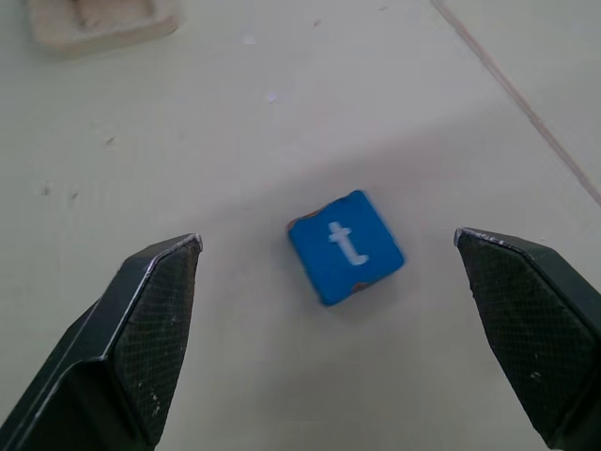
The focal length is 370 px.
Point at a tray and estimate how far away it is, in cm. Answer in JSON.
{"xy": [99, 22], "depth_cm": 17.5}
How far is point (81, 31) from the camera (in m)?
0.172
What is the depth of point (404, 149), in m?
0.152
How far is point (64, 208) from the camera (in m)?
0.139
